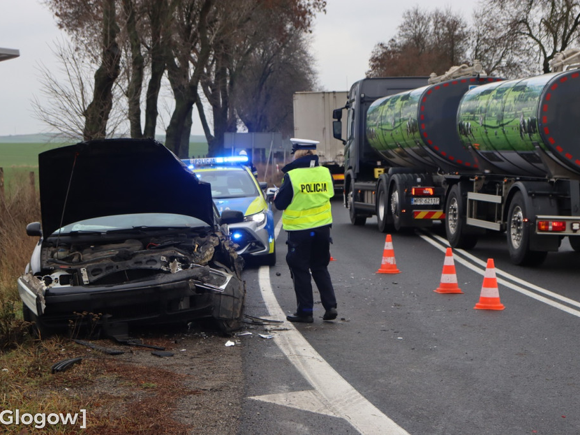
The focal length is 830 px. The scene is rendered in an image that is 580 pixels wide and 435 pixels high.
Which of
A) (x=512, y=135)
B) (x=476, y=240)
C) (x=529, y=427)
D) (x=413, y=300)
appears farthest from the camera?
(x=476, y=240)

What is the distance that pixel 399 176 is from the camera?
1811cm

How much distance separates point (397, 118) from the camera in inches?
701

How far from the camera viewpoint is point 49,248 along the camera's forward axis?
24.9ft

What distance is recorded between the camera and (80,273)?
281 inches

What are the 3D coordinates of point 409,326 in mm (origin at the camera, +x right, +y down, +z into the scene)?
(1180, 1077, 8274)

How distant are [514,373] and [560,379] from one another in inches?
13.3

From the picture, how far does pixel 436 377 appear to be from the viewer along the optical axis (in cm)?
622

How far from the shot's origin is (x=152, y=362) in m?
6.44

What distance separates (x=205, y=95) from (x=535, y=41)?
17.1 m

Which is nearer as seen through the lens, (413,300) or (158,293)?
(158,293)

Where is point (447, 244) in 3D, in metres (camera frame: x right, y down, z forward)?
(3.12, 0.54, 16.59)

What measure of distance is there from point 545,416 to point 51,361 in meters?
3.52

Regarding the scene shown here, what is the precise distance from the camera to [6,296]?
368 inches

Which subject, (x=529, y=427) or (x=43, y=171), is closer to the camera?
(x=529, y=427)

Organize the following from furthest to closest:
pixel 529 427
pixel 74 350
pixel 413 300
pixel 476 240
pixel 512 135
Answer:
pixel 476 240 → pixel 512 135 → pixel 413 300 → pixel 74 350 → pixel 529 427

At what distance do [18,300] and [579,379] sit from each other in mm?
5988

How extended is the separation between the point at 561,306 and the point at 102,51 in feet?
43.5

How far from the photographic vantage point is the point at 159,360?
257 inches

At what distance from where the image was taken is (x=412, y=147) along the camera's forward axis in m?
17.5

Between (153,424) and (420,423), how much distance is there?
63.0 inches

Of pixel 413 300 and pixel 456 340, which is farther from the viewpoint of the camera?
pixel 413 300

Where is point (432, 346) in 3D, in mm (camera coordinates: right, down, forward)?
(1252, 1126, 7326)
